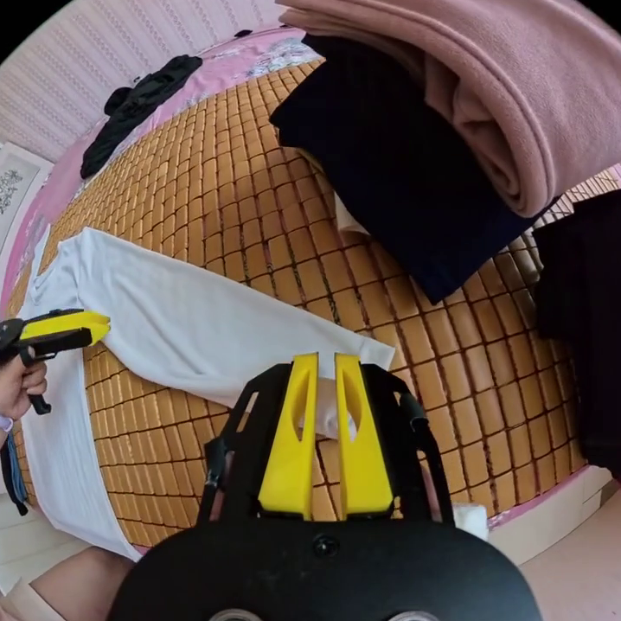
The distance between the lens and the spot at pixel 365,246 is 8.7 inches.
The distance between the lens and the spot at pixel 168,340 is 9.5 inches.
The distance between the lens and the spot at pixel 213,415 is 8.3 inches.
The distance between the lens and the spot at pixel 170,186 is 12.7 inches.
